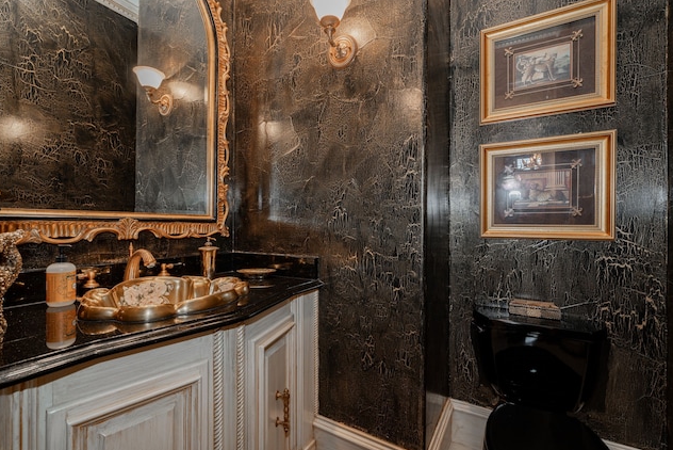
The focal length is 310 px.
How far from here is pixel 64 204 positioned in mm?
1075

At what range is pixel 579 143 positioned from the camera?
4.45ft

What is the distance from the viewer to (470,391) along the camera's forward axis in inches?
62.1

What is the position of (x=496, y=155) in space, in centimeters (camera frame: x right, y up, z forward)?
(77, 34, 152)

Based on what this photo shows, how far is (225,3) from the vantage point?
167 cm

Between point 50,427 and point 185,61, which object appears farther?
point 185,61

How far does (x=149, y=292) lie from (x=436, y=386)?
1229mm

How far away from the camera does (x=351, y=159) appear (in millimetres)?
1385

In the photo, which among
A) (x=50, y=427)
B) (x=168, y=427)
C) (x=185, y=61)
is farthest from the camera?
(x=185, y=61)

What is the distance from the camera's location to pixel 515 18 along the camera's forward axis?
4.92 ft

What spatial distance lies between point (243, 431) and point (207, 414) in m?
0.18

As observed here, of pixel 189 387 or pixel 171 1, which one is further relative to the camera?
pixel 171 1

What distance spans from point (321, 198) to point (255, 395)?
0.83m

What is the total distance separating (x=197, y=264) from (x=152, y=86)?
80 cm

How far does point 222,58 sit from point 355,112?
807mm

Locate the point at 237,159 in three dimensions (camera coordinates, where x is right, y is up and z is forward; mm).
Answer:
(-536, 356, 1710)

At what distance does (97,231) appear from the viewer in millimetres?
1144

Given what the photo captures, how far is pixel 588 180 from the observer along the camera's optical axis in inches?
53.2

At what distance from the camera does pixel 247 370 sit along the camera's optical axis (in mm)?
1009

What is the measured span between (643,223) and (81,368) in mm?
1881

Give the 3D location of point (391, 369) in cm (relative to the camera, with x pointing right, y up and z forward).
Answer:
(23, -60, 130)

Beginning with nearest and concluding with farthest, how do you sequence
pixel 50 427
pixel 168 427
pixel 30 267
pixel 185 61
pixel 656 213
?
pixel 50 427, pixel 168 427, pixel 30 267, pixel 656 213, pixel 185 61

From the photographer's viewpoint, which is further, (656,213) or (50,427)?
(656,213)
